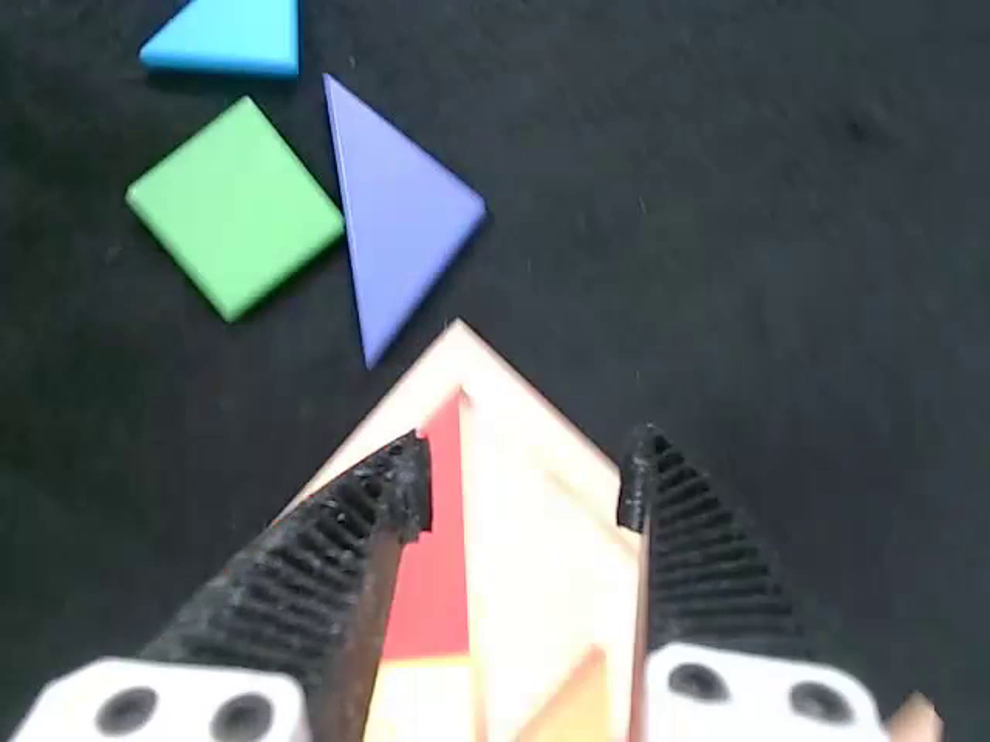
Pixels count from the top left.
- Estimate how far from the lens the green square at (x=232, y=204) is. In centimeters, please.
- The camera is 16.8 cm from the green square at (x=232, y=204).
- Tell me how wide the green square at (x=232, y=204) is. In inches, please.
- 1.5 in wide.
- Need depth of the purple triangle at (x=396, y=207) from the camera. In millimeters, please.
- 179 mm, roughly.
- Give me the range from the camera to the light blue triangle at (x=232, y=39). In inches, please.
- 6.5 in.
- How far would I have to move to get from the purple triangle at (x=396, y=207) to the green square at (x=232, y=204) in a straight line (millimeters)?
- Straight line: 39 mm.
